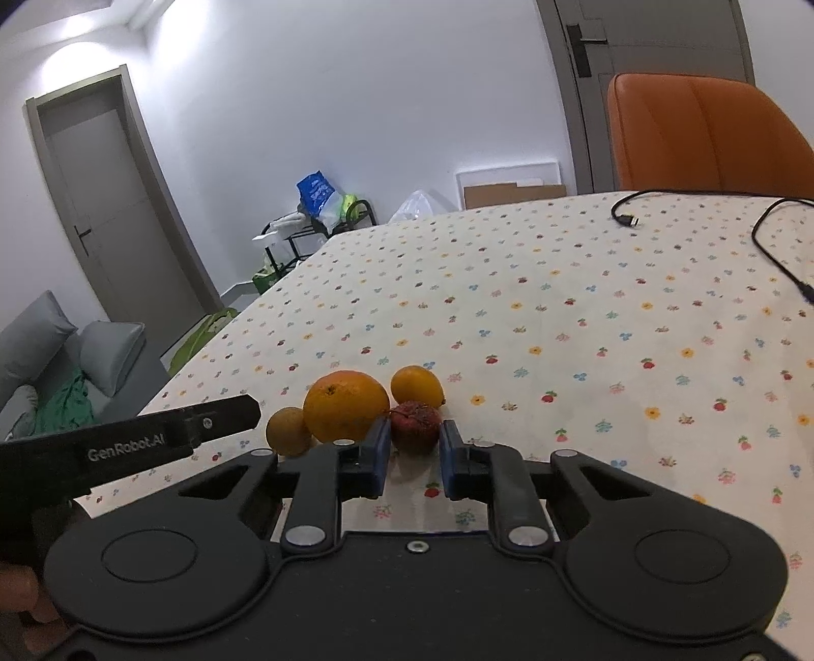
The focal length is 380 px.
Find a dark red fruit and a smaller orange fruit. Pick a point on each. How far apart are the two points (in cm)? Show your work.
Dark red fruit: pixel (416, 426), depth ≈ 13.7 cm
Smaller orange fruit: pixel (417, 387), depth ≈ 18.4 cm
Offset in the image plane ≈ 0.8 cm
Depth offset = 18.4 - 13.7 = 4.7 cm
Total distance = √(offset in the image plane² + depth offset²) = √(0.8² + 4.7²) = 4.8 cm
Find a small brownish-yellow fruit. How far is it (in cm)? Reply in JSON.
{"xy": [289, 431], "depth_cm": 18.4}
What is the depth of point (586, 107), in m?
1.177
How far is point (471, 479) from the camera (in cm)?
9.3
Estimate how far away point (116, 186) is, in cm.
175.4
